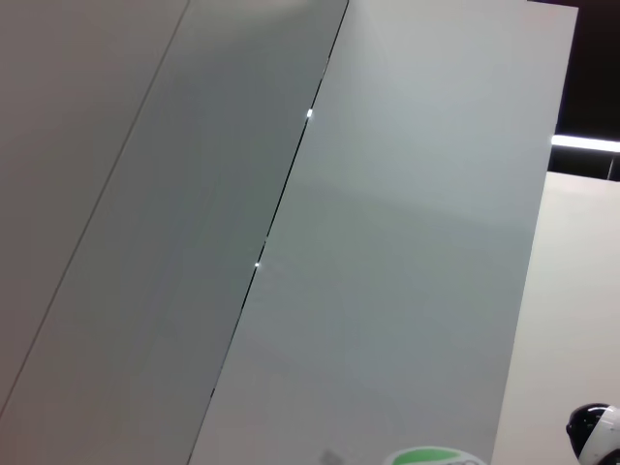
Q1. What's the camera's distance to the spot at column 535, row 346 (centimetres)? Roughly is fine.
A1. 264 cm

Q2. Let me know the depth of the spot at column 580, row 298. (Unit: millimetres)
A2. 2697 mm

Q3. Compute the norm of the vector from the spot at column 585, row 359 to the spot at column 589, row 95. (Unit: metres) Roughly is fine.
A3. 1.70 m

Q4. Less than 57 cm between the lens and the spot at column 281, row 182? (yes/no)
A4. No

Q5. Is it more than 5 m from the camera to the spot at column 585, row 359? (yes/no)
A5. No

